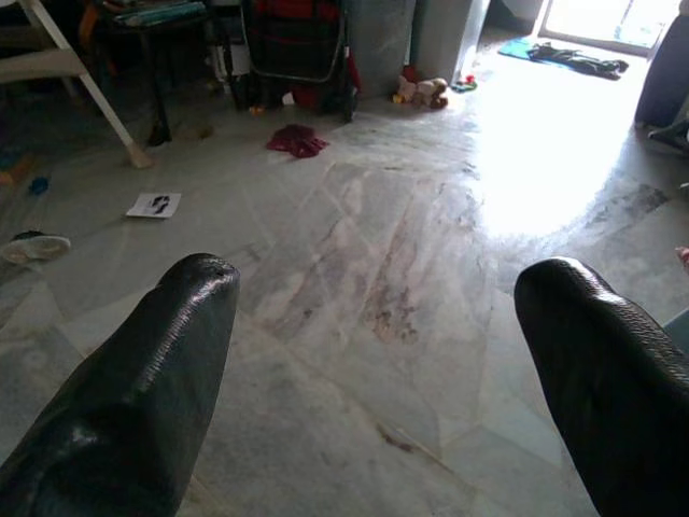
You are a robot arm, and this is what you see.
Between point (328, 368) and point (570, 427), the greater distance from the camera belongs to point (328, 368).
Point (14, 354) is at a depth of 96.9 centimeters.
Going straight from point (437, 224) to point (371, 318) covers 44.2 centimeters.
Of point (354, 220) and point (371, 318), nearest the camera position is point (371, 318).
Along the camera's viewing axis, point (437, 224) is 137.9 centimeters out.
